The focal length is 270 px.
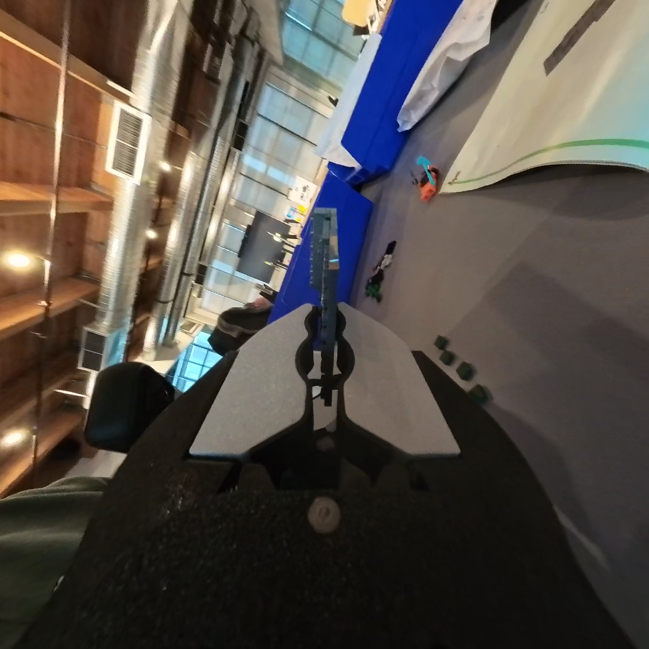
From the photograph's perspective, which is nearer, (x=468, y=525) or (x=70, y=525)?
(x=468, y=525)

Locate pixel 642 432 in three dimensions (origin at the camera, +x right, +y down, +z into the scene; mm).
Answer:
(102, 35, 87)

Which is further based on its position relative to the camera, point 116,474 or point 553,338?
point 553,338

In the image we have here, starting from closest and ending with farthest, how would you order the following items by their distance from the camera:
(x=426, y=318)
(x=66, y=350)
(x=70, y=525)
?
(x=426, y=318) < (x=70, y=525) < (x=66, y=350)

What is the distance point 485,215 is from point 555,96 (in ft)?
0.23

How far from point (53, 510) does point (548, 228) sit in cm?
45.8

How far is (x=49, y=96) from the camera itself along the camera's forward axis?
104.82 inches

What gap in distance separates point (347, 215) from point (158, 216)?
17.508 feet

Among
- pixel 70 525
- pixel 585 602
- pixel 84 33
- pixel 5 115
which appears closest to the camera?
pixel 585 602

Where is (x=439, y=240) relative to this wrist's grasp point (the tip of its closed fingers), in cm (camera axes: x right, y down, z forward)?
(10.4, -6.8, 10.3)

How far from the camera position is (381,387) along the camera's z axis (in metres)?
0.08

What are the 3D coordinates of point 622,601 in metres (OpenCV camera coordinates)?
(0.086, 0.080, 0.078)

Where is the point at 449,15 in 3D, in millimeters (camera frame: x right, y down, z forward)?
(196, -486, 428)

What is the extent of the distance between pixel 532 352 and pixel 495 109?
23.2cm

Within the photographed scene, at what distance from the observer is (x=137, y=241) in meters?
3.58

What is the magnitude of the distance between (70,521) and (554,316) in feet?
1.34

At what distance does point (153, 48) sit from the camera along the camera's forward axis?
2.70 m

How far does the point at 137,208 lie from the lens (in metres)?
3.34

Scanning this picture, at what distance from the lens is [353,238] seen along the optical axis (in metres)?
0.48

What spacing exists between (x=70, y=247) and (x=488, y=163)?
15.826 ft

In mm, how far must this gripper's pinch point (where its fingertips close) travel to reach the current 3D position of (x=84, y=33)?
4595

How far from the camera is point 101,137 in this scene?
338.7cm

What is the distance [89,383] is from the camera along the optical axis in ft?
13.23

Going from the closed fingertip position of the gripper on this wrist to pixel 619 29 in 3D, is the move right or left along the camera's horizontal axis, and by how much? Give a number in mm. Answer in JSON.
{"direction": "right", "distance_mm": 137}

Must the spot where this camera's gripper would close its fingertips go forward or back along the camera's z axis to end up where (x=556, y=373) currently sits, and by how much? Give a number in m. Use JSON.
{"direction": "back", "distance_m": 0.027}

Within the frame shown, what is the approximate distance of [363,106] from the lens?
45.0 cm

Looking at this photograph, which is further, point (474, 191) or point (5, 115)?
point (5, 115)
